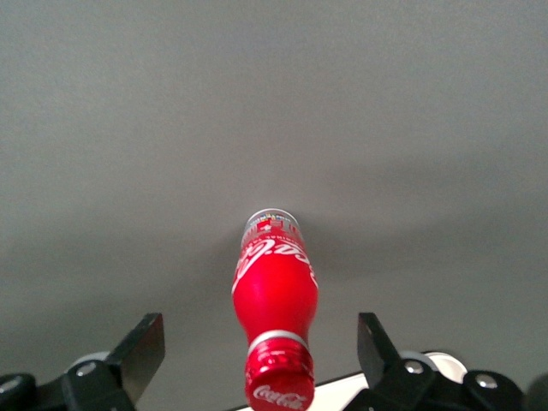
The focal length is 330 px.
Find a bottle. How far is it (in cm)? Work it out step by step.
Location: (275, 287)
Edges: (235, 309), (315, 309)
Size in pixels = 315 - 235 = 80 px
Actual size: about 4.3 cm
Distance from the camera = focal length * actual size / size in pixels = 330 * 4.3 / 80 = 17.7 cm
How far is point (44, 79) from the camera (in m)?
0.253
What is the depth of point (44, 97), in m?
0.256
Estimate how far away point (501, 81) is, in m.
0.276
